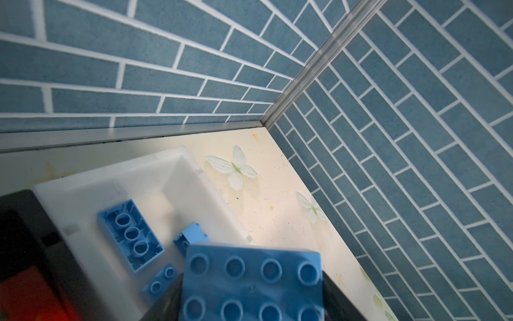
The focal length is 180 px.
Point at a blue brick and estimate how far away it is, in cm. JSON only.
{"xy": [251, 283], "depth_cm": 7.5}
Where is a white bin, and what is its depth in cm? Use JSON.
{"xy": [191, 164], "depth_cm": 20.1}
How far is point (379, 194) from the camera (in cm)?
46.6
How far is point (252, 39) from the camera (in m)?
0.290
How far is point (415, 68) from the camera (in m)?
0.378
